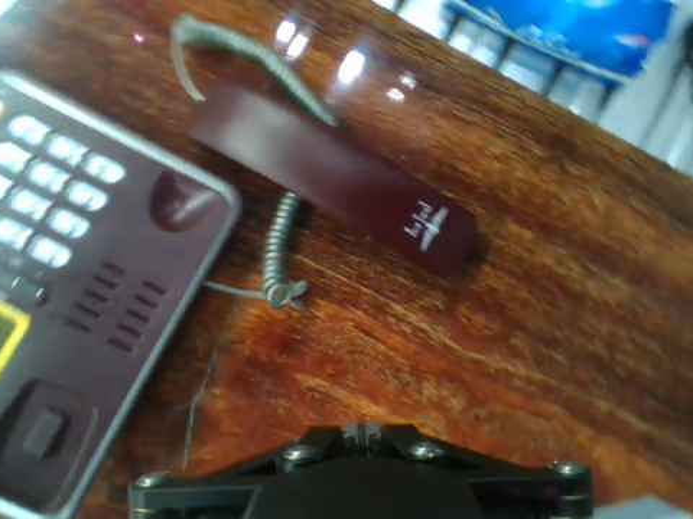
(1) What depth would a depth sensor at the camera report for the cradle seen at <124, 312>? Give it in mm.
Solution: 367 millimetres.
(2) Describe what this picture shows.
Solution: A dark red corded phone sits on a glossy brown wooden surface with its handset off the base, and a black gripper is at the bottom edge.
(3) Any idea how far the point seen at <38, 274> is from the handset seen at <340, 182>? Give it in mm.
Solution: 174 millimetres.
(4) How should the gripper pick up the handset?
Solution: Grip it across its narrow width near the middle and lift gently so the cord doesn't snag.
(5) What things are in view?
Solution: phone base, handset, coiled cord, wooden surface, blue item, black gripper
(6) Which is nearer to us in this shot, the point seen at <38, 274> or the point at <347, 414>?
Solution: The point seen at <38, 274>.
